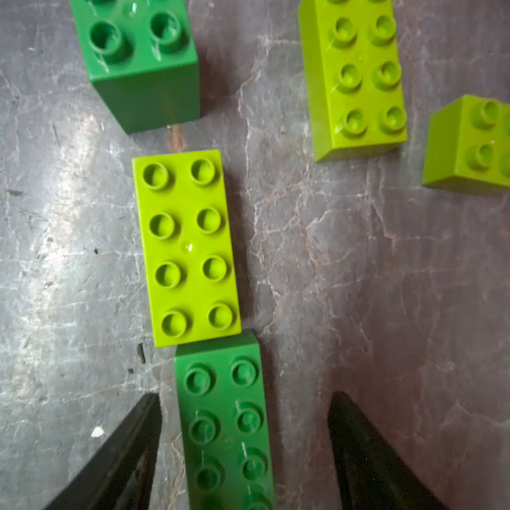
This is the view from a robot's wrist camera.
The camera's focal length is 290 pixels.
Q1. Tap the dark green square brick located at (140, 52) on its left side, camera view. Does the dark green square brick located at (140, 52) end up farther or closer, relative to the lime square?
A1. closer

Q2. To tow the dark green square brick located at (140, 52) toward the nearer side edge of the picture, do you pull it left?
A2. yes

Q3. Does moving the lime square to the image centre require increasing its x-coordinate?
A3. no

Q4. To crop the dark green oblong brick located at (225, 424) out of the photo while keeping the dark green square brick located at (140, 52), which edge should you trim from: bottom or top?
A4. bottom

